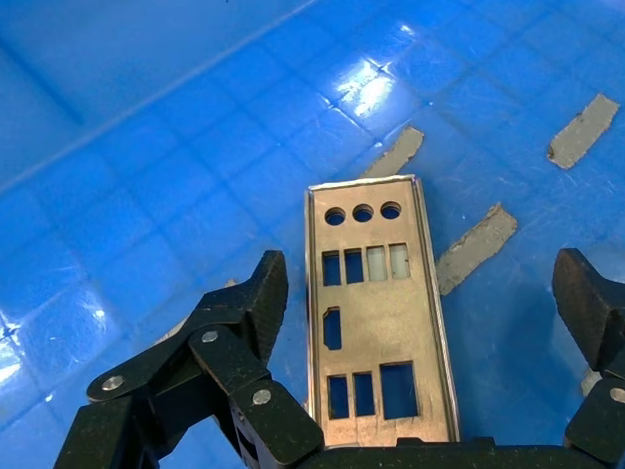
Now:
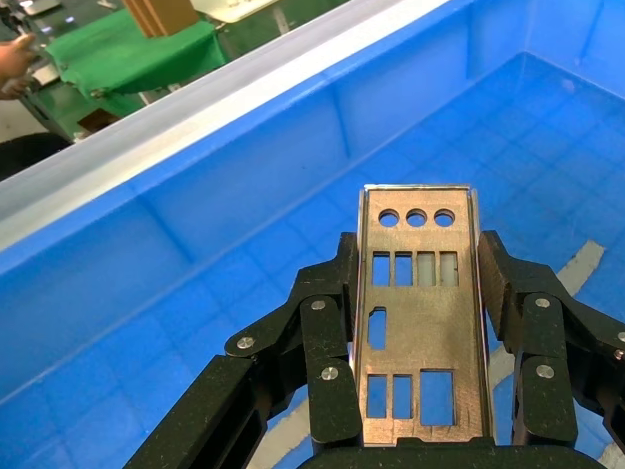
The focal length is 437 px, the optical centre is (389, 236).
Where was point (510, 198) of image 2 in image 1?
[499, 47]
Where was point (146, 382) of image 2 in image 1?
[18, 272]
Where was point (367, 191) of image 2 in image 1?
moved
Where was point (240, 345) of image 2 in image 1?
on the gripper
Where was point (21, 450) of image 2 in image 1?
out of view
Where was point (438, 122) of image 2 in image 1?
out of view
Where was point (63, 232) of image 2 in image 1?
out of view
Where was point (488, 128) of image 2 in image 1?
out of view
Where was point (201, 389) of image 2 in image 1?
on the gripper
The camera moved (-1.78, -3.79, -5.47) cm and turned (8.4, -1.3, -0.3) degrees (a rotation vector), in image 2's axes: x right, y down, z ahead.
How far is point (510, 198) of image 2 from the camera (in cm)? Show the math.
Match in image 1: (499, 47)
Lens distortion: small
Without the rotation = (499, 47) rotated by (-8.4, 1.3, 0.3) degrees = (505, 119)
Disparity in y = 119 - 198 = -79 px
Pixels from centre = 119 - 236 = -117 px
Depth = (focal length · move down - pixels from centre · move ahead) / disparity = (437 · (-3.79) - (-117) · (-5.47)) / (-79) = (-1656.23 - 639.99) / (-79) = -2296.22 / (-79) = 29.1 cm
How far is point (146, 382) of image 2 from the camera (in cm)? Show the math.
Match in image 1: (18, 272)
Lens distortion: small
Without the rotation = (18, 272) rotated by (-8.4, 1.3, 0.3) degrees = (26, 334)
Disparity in x = 26 - 146 = -120 px
Pixels from centre = 26 - 389 = -363 px
Depth = (focal length · move right - pixels from centre · move ahead) / disparity = (437 · (-1.78) - (-363) · (-5.47)) / (-120) = (-777.86 - 1985.61) / (-120) = -2763.47 / (-120) = 23.0 cm
